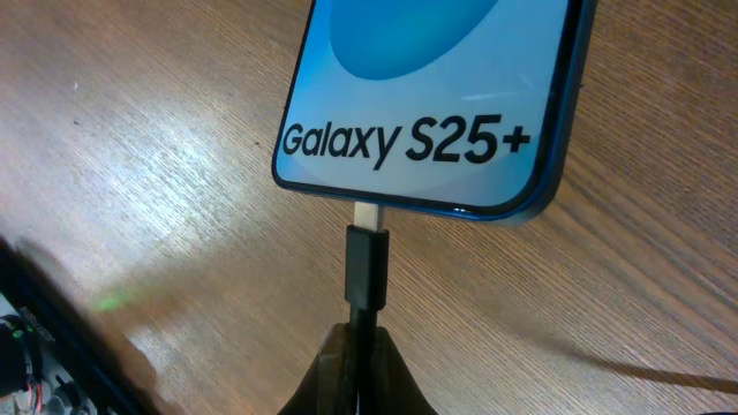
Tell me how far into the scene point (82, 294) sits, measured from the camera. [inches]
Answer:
13.2 inches
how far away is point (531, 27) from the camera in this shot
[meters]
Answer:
0.061 meters
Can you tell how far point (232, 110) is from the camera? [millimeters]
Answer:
253 millimeters
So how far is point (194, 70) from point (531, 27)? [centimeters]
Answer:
25.8 centimeters
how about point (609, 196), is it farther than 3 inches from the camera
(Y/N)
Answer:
Y
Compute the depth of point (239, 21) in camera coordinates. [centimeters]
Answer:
24.5 centimeters
